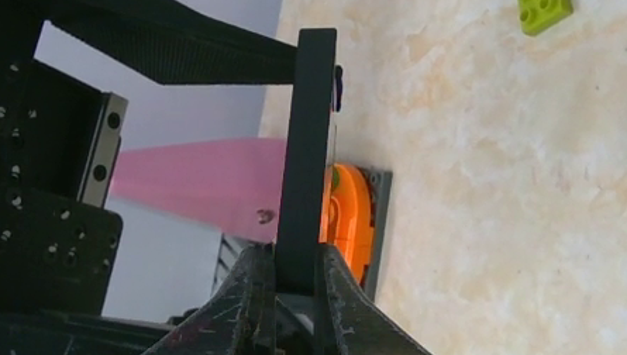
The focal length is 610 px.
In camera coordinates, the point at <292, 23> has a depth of seven hundred forty-seven millimetres.
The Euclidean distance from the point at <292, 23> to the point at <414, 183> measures three hundred forty millimetres.
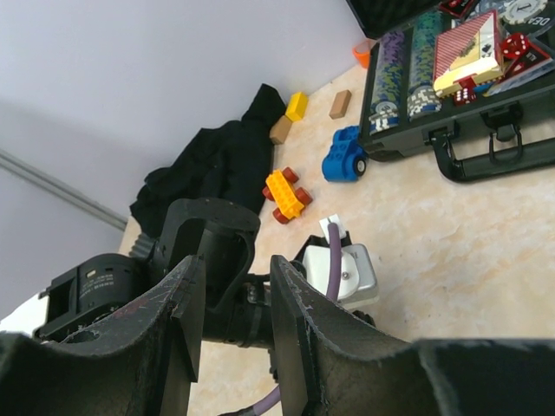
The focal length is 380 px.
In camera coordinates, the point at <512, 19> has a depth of four hundred thirty-one millimetres.
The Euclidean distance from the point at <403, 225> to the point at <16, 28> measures seven hundred thirty-two millimetres.
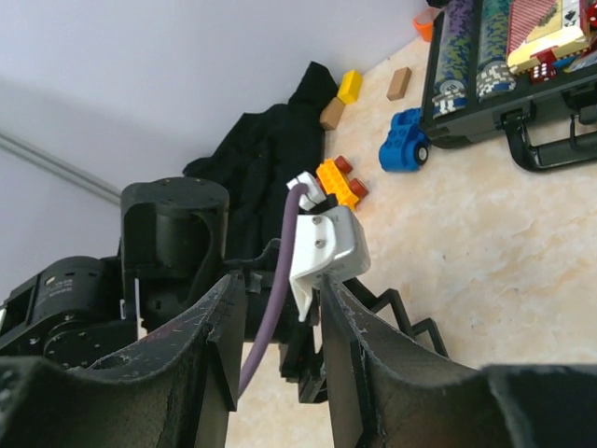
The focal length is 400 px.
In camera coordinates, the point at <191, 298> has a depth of two hundred seventy-nine millimetres.
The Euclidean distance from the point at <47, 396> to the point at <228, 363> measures seventy-six millimetres.
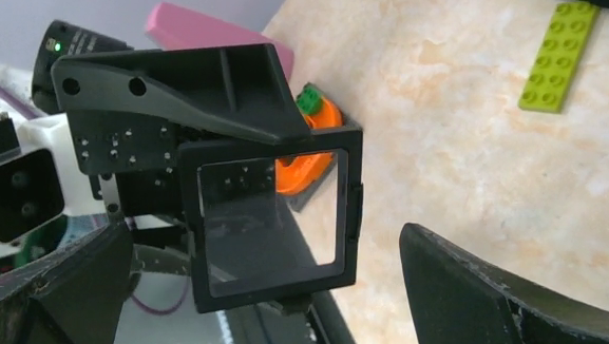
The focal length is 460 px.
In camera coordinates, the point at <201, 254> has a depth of one hundred seventy-three millimetres.
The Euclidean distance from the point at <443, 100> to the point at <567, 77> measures one hundred thirteen millimetres.
